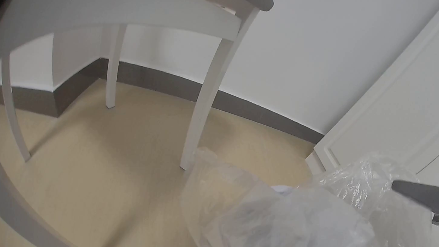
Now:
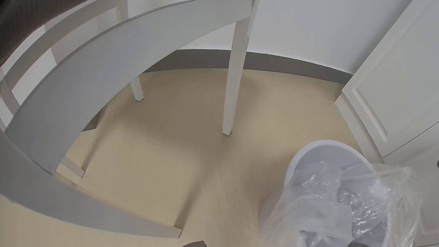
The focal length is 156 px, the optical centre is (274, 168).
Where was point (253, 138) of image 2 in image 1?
[212, 179]
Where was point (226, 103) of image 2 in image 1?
[189, 132]
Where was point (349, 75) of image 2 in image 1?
[322, 135]
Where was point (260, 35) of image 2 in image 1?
[245, 81]
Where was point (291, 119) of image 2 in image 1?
[257, 167]
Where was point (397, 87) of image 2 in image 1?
[367, 146]
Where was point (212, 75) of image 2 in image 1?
[188, 107]
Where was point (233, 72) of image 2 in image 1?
[203, 98]
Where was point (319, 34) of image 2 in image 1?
[300, 91]
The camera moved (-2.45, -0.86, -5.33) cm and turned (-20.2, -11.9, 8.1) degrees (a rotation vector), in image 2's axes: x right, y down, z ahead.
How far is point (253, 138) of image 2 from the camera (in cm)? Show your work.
Same point in image 1: (212, 179)
Lens distortion: small
Corrected for the turn = (212, 179) rotated by (20.2, 11.9, -8.1) degrees = (244, 130)
Shift in x = 244 - 253 = -9 px, too small to triangulate
Estimated depth ≈ 51.5 cm
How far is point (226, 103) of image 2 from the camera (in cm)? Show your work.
Same point in image 1: (189, 132)
Lens distortion: too large to triangulate
Estimated depth ≈ 37.8 cm
